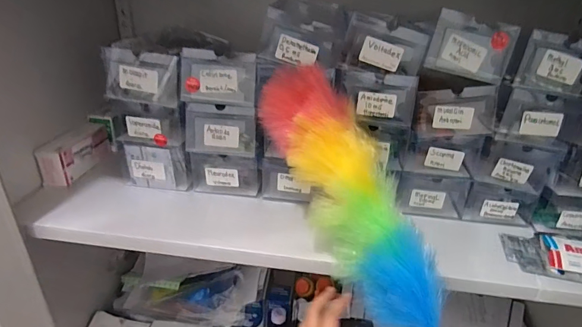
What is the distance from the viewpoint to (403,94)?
473 mm

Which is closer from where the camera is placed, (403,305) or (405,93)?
(403,305)

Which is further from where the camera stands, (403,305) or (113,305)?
(113,305)

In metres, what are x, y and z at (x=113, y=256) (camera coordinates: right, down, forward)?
(-0.344, 0.183, 0.757)

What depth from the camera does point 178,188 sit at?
593 millimetres

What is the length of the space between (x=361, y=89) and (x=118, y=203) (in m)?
0.383

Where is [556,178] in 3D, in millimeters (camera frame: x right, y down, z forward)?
(371, 22, 493)

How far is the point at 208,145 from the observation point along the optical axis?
536mm

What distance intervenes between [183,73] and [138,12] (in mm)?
318

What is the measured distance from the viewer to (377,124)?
496 mm

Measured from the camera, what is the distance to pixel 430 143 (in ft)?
1.626

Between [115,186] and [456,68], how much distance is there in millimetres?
501

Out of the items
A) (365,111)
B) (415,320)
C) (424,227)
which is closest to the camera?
(415,320)

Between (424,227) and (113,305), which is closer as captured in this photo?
(424,227)

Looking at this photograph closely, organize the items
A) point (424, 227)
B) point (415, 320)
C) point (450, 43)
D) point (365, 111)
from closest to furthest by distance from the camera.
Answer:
point (415, 320) → point (450, 43) → point (365, 111) → point (424, 227)

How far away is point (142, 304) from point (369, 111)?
0.577 meters

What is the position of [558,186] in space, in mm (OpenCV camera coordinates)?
(371, 31, 488)

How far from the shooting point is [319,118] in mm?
438

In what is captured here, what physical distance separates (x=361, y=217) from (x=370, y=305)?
104 millimetres

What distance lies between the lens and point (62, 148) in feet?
1.856

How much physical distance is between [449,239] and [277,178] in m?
0.264

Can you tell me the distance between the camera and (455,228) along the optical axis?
529 mm

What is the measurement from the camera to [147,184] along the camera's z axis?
588mm
